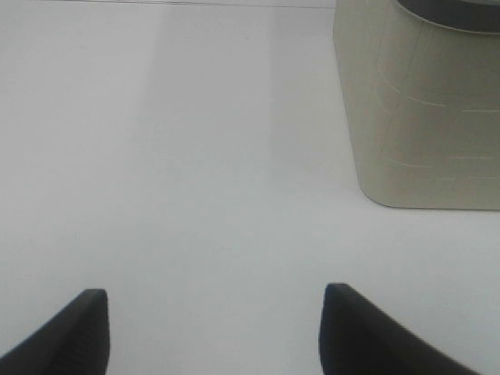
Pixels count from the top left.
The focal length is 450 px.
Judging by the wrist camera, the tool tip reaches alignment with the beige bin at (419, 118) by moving up.
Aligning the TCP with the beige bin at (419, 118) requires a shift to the right.
